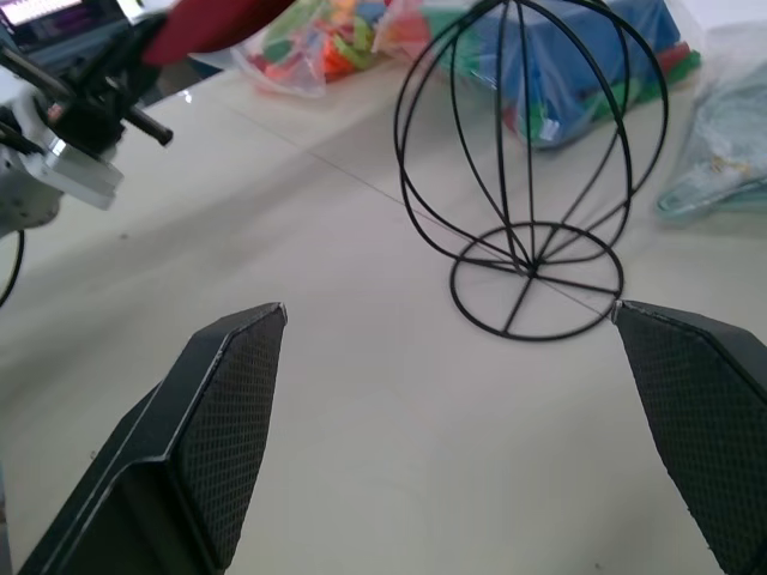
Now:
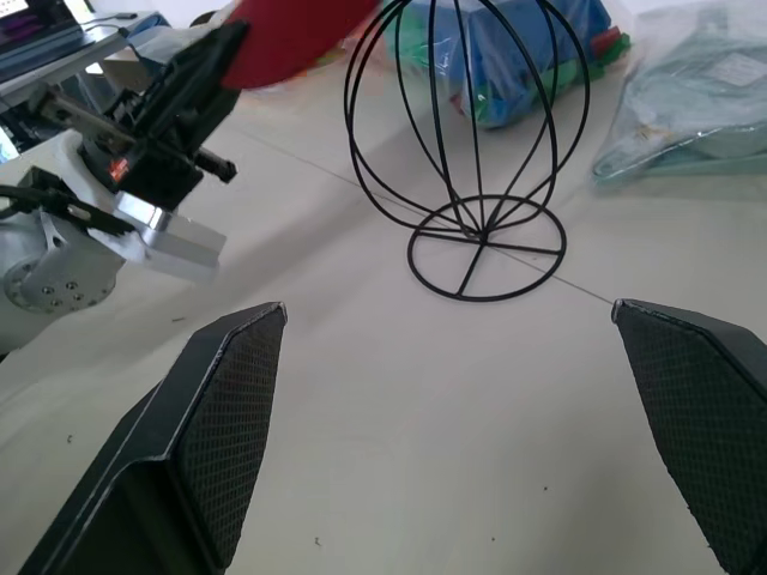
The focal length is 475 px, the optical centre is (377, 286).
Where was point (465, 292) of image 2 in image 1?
[511, 330]
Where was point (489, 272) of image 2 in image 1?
[538, 309]
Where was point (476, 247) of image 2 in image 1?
[524, 279]
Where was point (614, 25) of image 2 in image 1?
[682, 41]
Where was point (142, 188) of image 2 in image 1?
moved
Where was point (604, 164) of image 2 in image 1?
[671, 198]
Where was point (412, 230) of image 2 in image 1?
[454, 260]
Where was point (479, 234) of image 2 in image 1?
[529, 266]
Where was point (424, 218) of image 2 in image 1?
[467, 244]
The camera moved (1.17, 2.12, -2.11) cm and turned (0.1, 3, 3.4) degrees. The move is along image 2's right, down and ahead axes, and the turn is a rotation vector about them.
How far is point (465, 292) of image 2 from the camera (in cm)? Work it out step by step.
Same point in image 1: (511, 330)
Lens distortion: small
Corrected for the turn = (511, 330) rotated by (-0.1, -3, -3.4) degrees = (487, 323)
Parallax in y = 323 - 292 = 31 px
Pixels from centre = 323 - 286 = 37 px
Depth = (focal length * move down - pixels from centre * move ahead) / parallax = (475 * 2.12 - 37 * (-2.11)) / 31 = (1007 - (-78.07)) / 31 = 1085.07 / 31 = 35.0 cm
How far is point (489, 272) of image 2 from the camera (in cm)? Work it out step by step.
Same point in image 1: (538, 309)
Lens distortion: small
Corrected for the turn = (538, 309) rotated by (-0.1, -3, -3.4) degrees = (512, 301)
Parallax in y = 301 - 272 = 29 px
Pixels from centre = 301 - 286 = 15 px
Depth = (focal length * move down - pixels from centre * move ahead) / parallax = (475 * 2.12 - 15 * (-2.11)) / 29 = (1007 - (-31.65)) / 29 = 1038.65 / 29 = 35.8 cm
